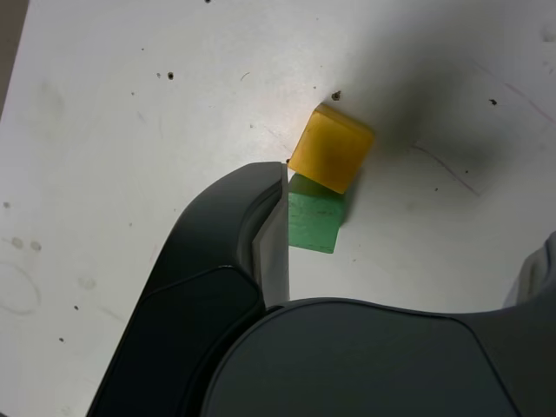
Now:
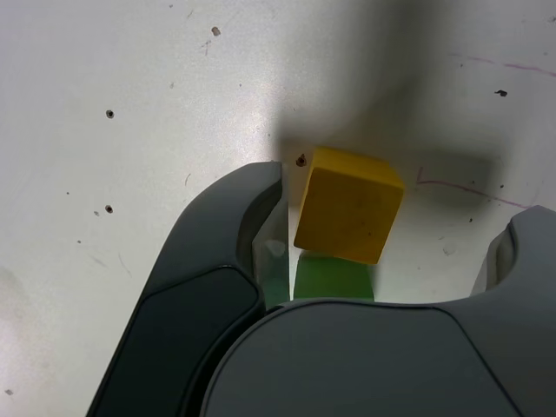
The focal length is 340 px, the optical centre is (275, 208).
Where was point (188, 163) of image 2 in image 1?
[251, 64]
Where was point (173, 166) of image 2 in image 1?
[238, 62]
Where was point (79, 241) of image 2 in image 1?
[133, 94]
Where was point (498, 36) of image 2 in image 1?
[505, 59]
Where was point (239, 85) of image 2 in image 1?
[315, 19]
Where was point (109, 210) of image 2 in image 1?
[170, 77]
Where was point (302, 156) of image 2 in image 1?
[338, 93]
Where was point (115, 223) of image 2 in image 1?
[172, 91]
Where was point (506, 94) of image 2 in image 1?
[494, 104]
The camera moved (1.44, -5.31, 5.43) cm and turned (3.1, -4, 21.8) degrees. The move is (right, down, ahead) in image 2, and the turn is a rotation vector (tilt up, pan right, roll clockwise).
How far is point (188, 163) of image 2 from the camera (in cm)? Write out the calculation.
In image 1: (251, 64)
Lens distortion: small
Without the rotation = (251, 64) rotated by (-3.1, 4, -21.8) degrees = (228, 100)
Parallax in y = 100 - 163 = -63 px
Pixels from centre = 100 - 208 = -108 px
Depth = (focal length * move down - pixels from centre * move ahead) / parallax = (340 * (-5.31) - (-108) * 5.43) / (-63) = (-1805.4 - (-586.44)) / (-63) = -1218.96 / (-63) = 19.3 cm
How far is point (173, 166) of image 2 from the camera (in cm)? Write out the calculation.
In image 1: (238, 62)
Lens distortion: small
Without the rotation = (238, 62) rotated by (-3.1, 4, -21.8) degrees = (215, 103)
Parallax in y = 103 - 166 = -63 px
Pixels from centre = 103 - 208 = -105 px
Depth = (focal length * move down - pixels from centre * move ahead) / parallax = (340 * (-5.31) - (-105) * 5.43) / (-63) = (-1805.4 - (-570.15)) / (-63) = -1235.25 / (-63) = 19.6 cm
